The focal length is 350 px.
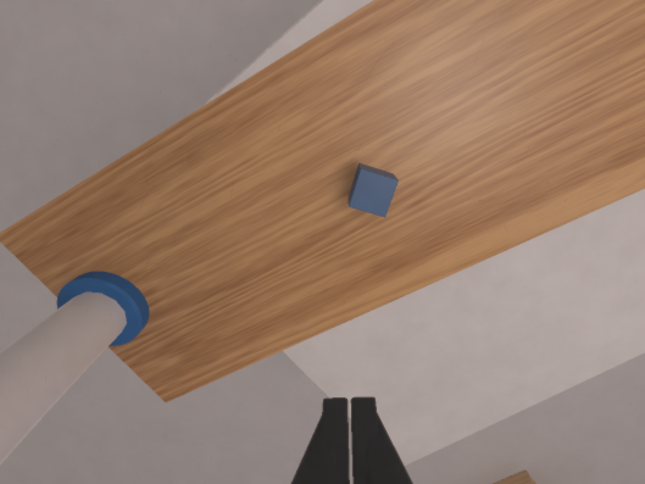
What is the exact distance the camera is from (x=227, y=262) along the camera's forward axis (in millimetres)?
393

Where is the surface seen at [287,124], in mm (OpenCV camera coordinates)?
(-32, -108, 340)

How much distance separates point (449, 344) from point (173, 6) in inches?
38.32

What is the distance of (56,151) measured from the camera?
103.5 centimetres

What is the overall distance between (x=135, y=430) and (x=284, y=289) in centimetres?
143.3

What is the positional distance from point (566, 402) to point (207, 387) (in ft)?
4.673

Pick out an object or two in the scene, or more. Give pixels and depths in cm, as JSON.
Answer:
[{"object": "block", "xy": [372, 190], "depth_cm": 32.0}]

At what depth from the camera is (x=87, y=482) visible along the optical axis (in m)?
1.541

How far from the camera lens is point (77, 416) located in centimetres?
139.6

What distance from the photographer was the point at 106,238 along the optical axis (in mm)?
390

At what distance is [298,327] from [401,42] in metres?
0.314

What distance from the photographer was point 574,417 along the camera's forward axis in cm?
130.0

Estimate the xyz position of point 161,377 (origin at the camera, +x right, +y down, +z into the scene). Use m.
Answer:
(-0.208, 0.179, 0.456)

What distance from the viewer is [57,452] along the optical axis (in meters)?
1.477

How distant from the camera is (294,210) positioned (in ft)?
1.208
